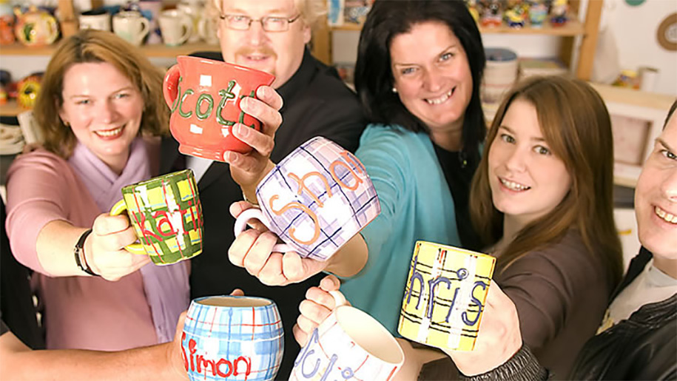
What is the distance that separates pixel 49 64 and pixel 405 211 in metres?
0.83

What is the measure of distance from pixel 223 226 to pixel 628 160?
1.67 metres

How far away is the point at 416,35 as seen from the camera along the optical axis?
1172 millimetres

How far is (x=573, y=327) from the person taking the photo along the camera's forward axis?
0.99 m

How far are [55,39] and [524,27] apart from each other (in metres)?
1.93

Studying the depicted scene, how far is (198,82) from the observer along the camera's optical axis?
75 centimetres

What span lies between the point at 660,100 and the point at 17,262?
206cm

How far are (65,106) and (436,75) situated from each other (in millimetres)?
791

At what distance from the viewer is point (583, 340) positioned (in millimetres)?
1003

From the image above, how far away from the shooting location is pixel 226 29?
1.14 m

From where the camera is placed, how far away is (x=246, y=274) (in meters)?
1.19

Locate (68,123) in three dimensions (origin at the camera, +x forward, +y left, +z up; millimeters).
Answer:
(1265, 592, 148)

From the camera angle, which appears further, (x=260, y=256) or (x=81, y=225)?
(x=81, y=225)

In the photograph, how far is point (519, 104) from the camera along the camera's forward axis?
1.10 meters

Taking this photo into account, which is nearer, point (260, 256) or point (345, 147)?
point (260, 256)

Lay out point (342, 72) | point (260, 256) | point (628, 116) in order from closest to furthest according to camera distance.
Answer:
point (260, 256)
point (628, 116)
point (342, 72)

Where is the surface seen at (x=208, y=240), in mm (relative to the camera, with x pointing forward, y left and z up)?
(1203, 272, -103)

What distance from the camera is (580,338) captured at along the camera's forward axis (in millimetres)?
997

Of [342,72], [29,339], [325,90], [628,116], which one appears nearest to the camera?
[29,339]

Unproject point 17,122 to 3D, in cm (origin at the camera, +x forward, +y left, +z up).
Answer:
(249, 139, 29)

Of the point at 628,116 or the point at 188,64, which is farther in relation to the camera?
the point at 628,116

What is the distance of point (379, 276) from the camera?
114cm

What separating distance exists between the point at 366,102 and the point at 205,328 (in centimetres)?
69
